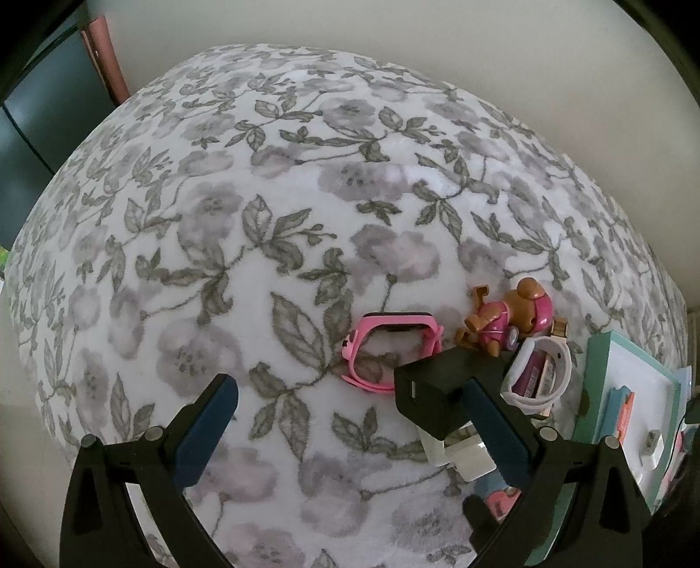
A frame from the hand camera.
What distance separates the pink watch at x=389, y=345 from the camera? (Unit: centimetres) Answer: 17.5cm or so.
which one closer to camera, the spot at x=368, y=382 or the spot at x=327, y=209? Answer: The closer one is the spot at x=368, y=382.
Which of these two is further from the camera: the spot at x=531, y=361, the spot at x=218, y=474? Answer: Farther: the spot at x=531, y=361
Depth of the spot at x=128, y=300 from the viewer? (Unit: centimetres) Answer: Its depth is about 17.3cm.
